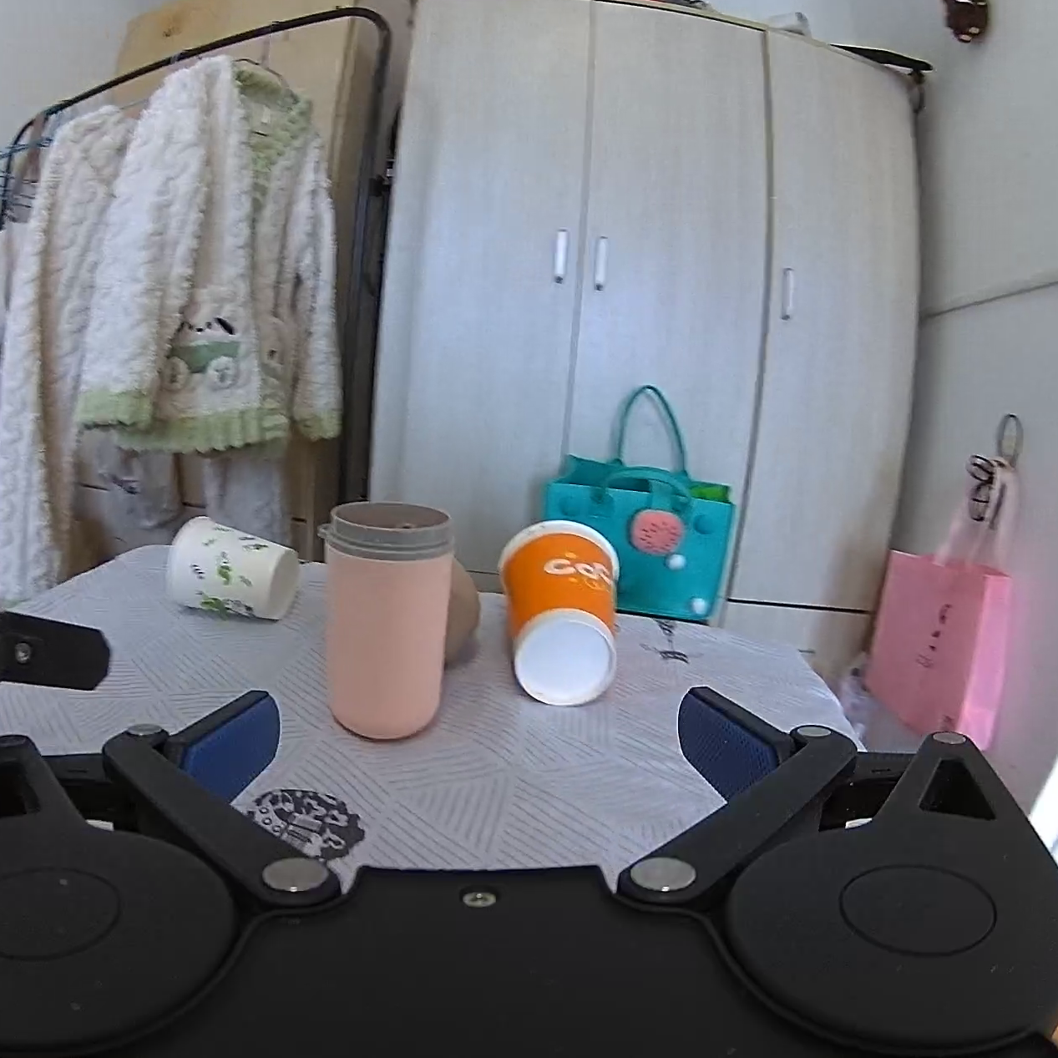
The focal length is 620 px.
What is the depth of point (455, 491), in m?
1.128
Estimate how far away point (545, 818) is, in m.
0.257
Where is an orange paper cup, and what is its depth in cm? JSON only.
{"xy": [559, 569], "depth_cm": 39.6}
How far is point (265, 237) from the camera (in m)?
0.859
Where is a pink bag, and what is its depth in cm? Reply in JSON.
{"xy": [944, 615], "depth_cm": 74.5}
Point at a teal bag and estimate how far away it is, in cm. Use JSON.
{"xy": [666, 524], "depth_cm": 88.2}
